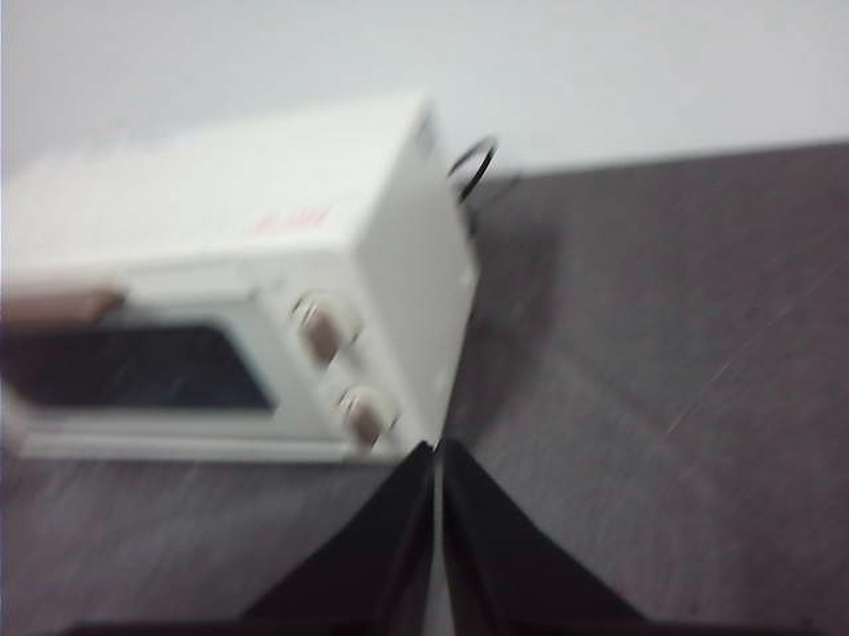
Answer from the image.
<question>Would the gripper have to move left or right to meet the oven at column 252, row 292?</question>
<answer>Left</answer>
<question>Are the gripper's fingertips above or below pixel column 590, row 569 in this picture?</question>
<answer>Above</answer>
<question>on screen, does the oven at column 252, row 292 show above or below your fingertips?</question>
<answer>Above</answer>
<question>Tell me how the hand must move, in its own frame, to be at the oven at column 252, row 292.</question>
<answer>Left 98 mm, down 32 mm and forward 200 mm</answer>
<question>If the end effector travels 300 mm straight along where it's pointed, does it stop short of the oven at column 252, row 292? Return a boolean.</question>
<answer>False</answer>
